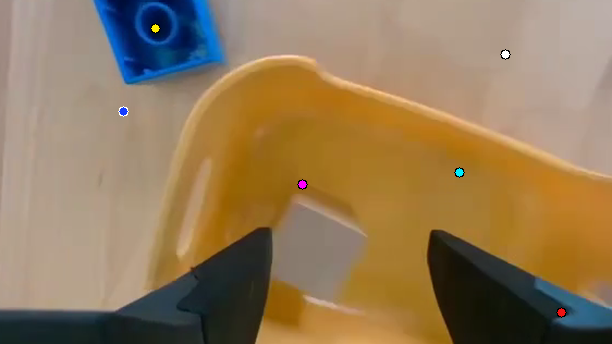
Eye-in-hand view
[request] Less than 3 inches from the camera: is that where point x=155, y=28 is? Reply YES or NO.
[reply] NO
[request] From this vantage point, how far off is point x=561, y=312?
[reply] approximately 2 inches
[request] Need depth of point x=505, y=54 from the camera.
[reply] approximately 6 inches
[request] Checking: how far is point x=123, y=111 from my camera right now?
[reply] approximately 6 inches
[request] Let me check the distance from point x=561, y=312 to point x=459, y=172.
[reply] approximately 4 inches
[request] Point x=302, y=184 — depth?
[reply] approximately 6 inches
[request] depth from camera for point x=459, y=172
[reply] approximately 6 inches
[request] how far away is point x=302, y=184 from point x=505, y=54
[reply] approximately 4 inches
